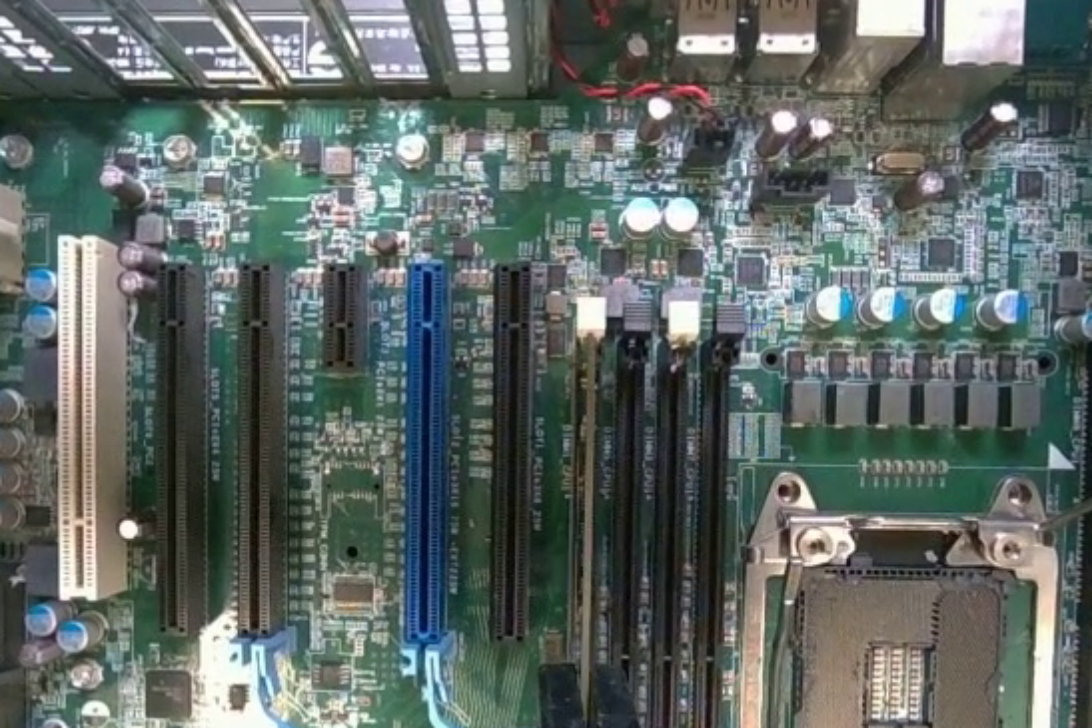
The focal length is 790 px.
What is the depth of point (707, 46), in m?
0.172
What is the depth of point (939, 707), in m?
0.191
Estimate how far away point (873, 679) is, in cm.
19.1
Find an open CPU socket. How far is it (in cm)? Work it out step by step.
Pixel: (901, 665)
Edges: (742, 646), (1056, 657)
Size in the image = sqrt((1056 - 742)^2 + (657 - 646)^2) = 314 px
Physical size: about 7.7 cm
Depth = focal length * physical size / size in the image = 790 * 7.7 / 314 = 19.4 cm
